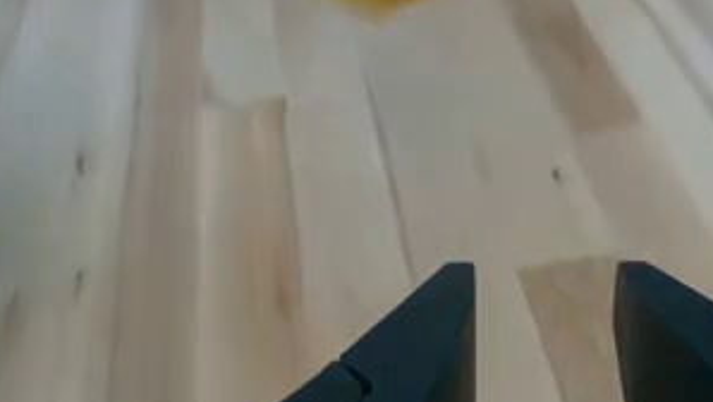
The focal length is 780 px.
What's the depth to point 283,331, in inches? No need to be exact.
13 in
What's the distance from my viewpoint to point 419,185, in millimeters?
365 mm
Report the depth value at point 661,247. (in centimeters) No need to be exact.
32 cm
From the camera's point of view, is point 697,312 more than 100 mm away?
No
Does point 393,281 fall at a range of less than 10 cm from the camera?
No
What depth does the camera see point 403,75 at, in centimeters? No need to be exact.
43 cm
